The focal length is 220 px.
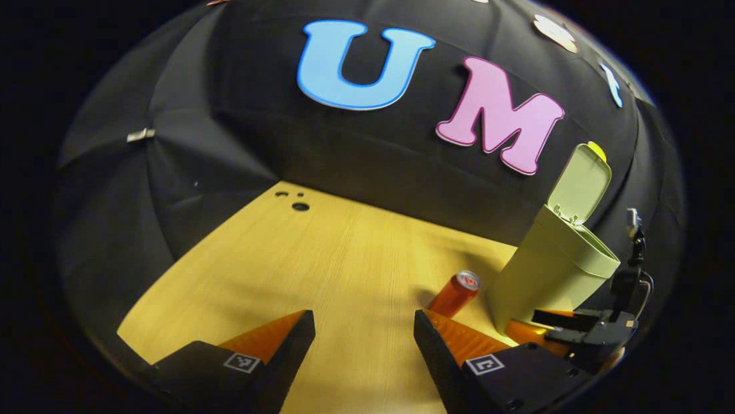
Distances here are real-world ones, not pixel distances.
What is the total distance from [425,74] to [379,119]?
0.20 m

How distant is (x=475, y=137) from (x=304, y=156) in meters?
0.50

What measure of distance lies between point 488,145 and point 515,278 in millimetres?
403

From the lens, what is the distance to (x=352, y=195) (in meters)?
0.69

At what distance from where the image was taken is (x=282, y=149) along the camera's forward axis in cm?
59.9

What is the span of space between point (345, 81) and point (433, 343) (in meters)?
0.59

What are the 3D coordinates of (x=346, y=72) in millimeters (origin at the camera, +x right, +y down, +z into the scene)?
(-51, -397, 445)

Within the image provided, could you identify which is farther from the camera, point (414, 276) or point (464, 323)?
point (414, 276)

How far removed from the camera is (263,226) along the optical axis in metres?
0.49

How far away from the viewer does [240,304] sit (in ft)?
0.90

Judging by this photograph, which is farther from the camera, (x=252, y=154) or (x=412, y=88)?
(x=252, y=154)

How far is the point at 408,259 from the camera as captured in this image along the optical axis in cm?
52.4

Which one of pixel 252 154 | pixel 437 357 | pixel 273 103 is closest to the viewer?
pixel 437 357

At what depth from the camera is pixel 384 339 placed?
293 millimetres

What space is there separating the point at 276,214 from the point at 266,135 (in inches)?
10.98

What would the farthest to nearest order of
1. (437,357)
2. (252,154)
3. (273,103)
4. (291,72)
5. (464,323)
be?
(252,154) → (273,103) → (291,72) → (464,323) → (437,357)

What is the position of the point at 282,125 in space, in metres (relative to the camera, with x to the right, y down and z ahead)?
(-0.244, -0.274, 0.545)

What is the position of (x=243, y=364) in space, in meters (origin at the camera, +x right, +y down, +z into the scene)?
(-0.056, 0.079, 0.057)

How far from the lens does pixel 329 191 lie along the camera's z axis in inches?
27.24

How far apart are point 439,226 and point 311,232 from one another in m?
0.46

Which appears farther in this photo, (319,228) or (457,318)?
(319,228)

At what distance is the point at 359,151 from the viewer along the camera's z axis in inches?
23.21

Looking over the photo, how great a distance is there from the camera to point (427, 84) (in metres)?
0.45
